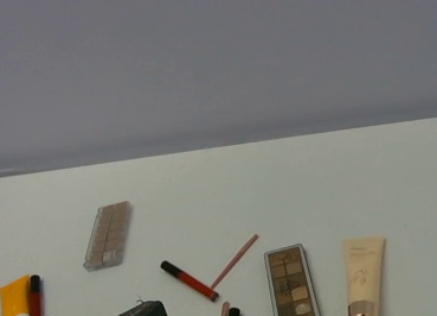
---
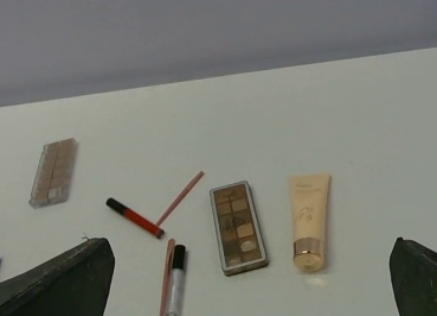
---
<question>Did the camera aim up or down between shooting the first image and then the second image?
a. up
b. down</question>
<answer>b</answer>
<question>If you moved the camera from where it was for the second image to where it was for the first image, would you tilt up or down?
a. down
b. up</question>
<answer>b</answer>
